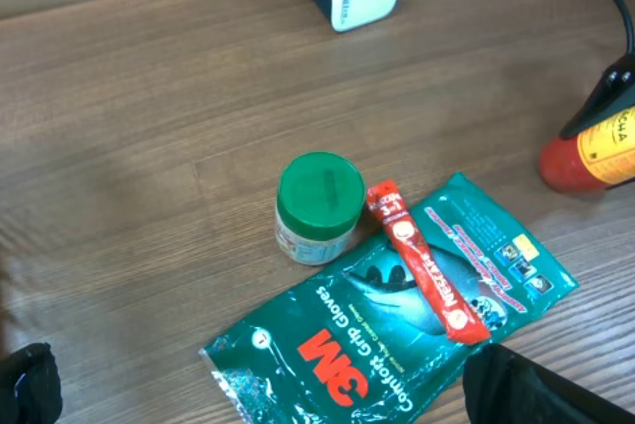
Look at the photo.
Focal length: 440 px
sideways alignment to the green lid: Right by 3.8 cm
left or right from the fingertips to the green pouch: Right
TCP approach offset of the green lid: 22.6 cm
